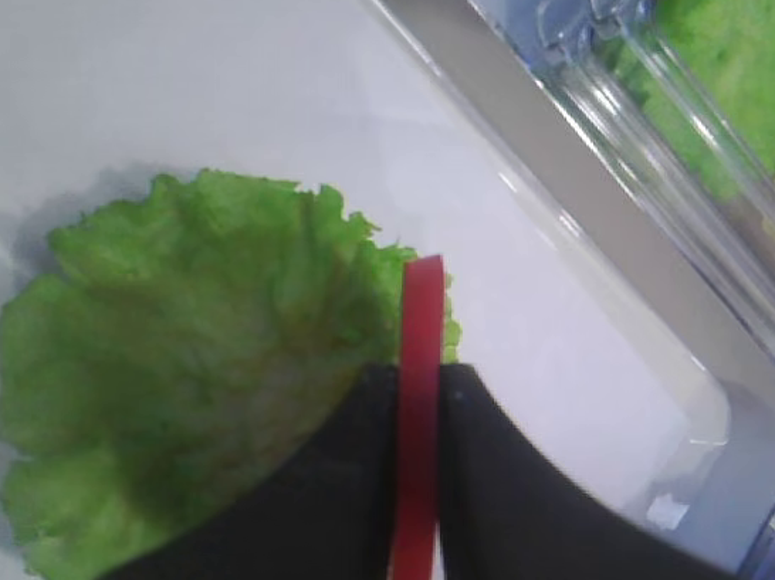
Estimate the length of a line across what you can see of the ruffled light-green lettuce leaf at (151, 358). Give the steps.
Physical size ≈ 8.5 cm
Endpoints: (15, 450), (365, 217)
Size in pixels = √((365 − 15)² + (450 − 217)²) = 420 px
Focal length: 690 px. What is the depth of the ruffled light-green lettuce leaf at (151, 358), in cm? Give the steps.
Depth = focal length × physical size ÷ size in pixels = 690 × 8.5 ÷ 420 = 14.0 cm
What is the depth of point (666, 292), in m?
0.253
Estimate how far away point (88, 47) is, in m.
0.179
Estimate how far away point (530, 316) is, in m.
0.239
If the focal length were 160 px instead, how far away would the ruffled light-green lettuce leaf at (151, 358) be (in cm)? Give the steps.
Depth = focal length × physical size ÷ size in pixels = 160 × 8.5 ÷ 420 = 3.2 cm
